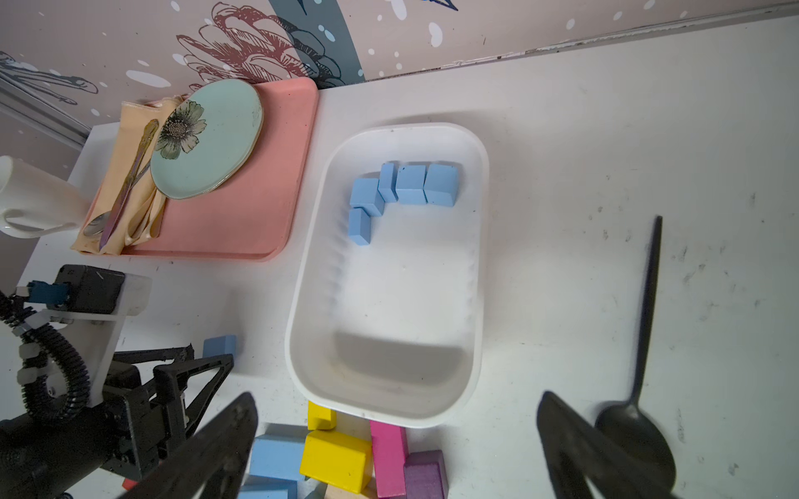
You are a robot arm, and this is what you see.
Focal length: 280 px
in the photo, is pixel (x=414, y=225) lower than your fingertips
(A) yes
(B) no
B
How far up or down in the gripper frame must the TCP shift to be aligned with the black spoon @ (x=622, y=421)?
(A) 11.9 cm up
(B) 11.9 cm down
B
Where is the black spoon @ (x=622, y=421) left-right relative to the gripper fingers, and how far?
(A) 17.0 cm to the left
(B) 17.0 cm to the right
B
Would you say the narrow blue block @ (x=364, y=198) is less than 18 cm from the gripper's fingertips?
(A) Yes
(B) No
B
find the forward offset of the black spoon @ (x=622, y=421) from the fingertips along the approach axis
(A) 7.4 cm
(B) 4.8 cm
A
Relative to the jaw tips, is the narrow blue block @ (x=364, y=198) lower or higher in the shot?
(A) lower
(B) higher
B
